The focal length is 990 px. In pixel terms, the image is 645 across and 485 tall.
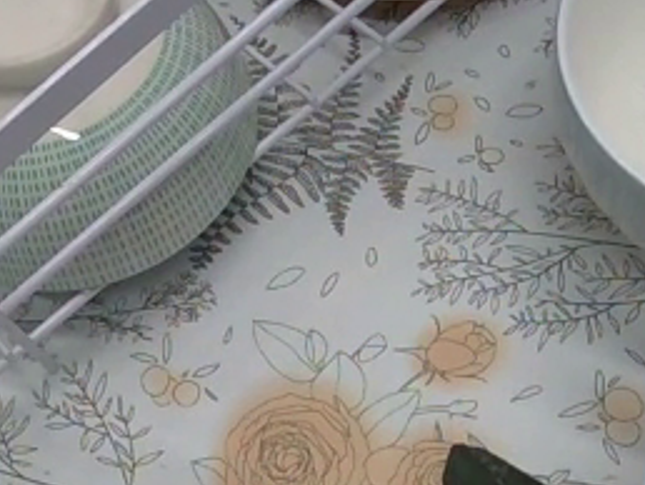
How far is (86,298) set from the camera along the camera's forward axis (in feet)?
0.907

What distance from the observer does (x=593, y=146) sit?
23.8cm

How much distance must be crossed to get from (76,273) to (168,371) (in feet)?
0.136

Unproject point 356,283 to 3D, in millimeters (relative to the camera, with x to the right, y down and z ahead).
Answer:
(9, 13, 295)

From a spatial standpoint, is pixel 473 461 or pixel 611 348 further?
pixel 611 348

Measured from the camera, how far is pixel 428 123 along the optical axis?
320 mm

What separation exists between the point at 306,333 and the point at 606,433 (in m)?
0.086

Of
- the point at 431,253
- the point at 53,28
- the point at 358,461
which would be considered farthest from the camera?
the point at 431,253

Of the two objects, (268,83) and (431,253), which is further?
(431,253)

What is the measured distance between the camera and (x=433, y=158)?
1.028 feet

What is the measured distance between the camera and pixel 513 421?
27.0 centimetres

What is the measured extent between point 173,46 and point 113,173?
3.8 centimetres

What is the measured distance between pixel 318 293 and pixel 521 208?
64 millimetres

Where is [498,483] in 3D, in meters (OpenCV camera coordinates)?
(0.022, 0.031, 0.126)

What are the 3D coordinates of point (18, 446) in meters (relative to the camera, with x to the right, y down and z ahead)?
(-0.090, 0.060, 0.280)

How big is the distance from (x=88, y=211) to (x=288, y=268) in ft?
0.227

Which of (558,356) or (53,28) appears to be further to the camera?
(558,356)

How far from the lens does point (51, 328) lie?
0.901 ft

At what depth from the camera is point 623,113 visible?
1.005 feet

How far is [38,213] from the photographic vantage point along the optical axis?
225mm

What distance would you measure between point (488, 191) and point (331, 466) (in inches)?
3.80

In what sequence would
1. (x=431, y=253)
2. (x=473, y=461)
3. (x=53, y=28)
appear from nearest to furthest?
(x=473, y=461) < (x=53, y=28) < (x=431, y=253)

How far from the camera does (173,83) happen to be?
26.2 centimetres
